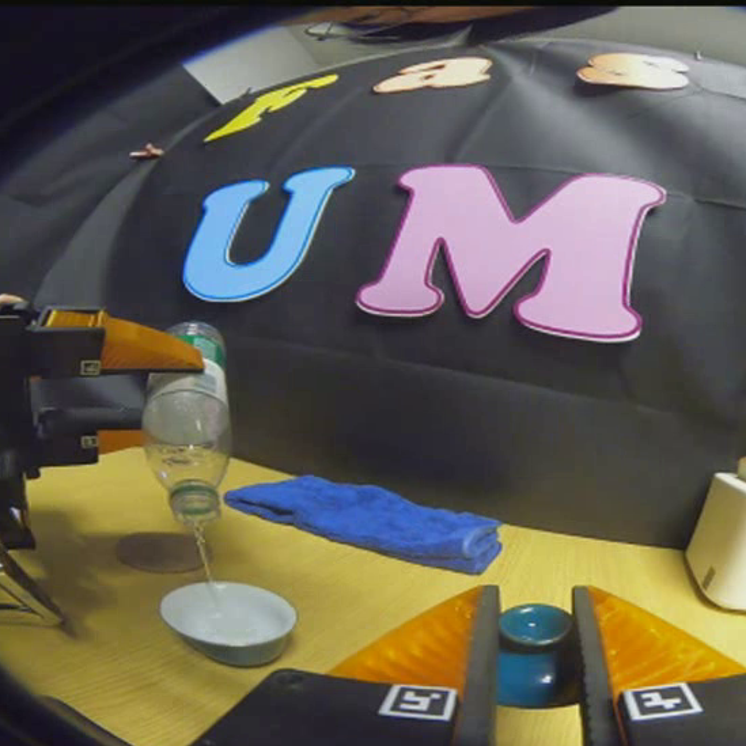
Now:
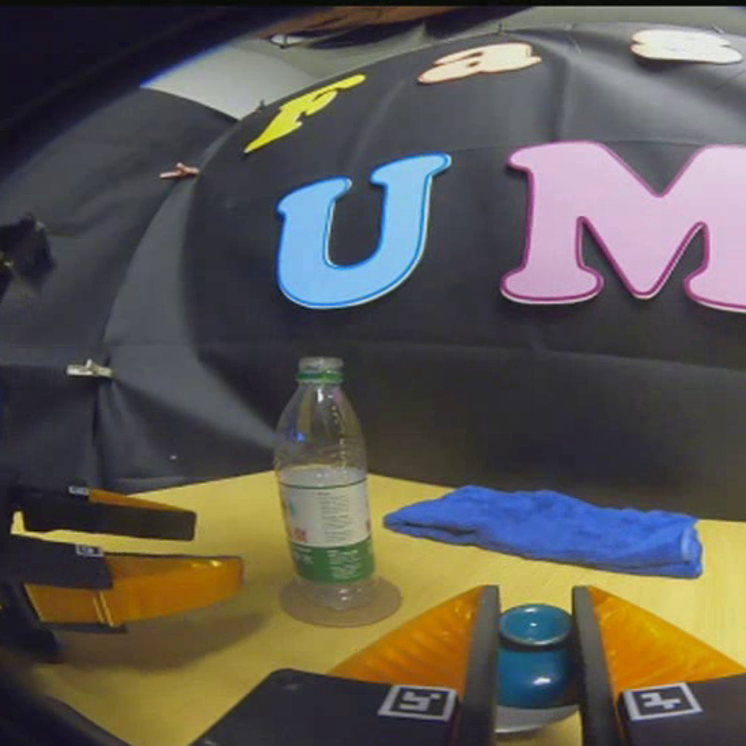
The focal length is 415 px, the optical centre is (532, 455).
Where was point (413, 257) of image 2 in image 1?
[294, 262]
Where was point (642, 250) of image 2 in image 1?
[484, 272]
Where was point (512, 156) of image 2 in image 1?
[404, 176]
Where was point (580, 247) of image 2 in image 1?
[432, 266]
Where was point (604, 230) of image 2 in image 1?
[456, 251]
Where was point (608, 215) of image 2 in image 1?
[464, 237]
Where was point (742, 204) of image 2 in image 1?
[592, 233]
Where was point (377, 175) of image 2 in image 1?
[290, 182]
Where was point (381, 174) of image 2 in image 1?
[293, 181]
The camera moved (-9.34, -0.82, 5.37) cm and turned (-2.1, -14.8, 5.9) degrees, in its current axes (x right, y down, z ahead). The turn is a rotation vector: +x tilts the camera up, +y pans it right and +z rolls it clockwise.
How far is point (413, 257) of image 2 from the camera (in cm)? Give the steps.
Match in image 1: (294, 262)
Lens distortion: too large to triangulate
Estimated depth ≈ 46.4 cm
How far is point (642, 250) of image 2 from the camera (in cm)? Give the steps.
Match in image 1: (484, 272)
Lens distortion: too large to triangulate
Estimated depth ≈ 40.0 cm
